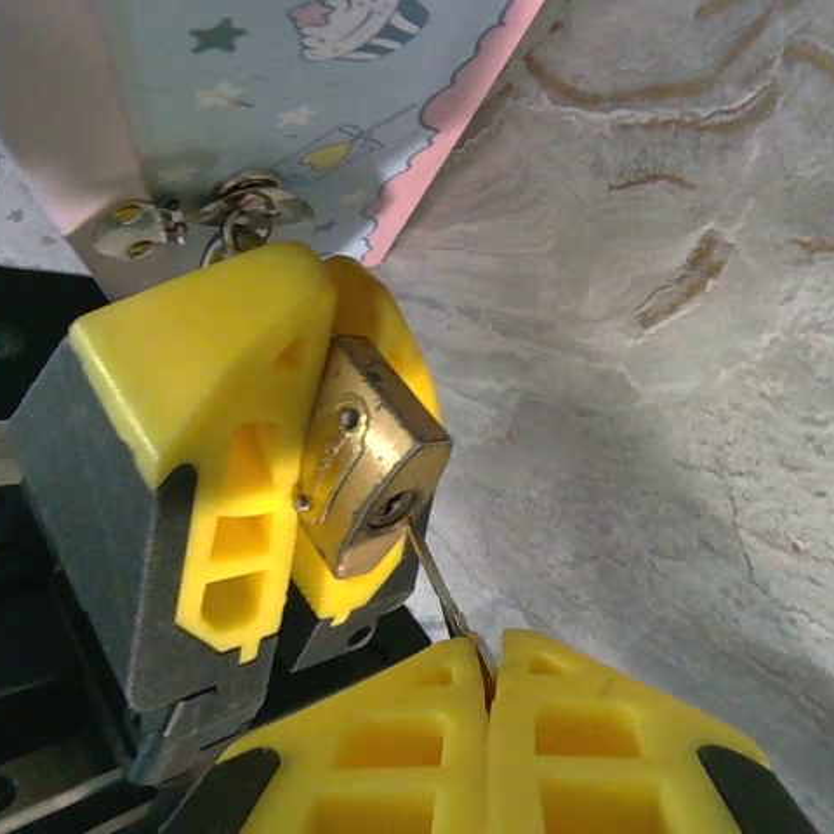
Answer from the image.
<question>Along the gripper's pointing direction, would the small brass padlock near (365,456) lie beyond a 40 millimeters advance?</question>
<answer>no</answer>
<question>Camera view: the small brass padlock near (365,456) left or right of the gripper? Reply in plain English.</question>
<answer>Relative to the gripper, the small brass padlock near (365,456) is on the left.</answer>
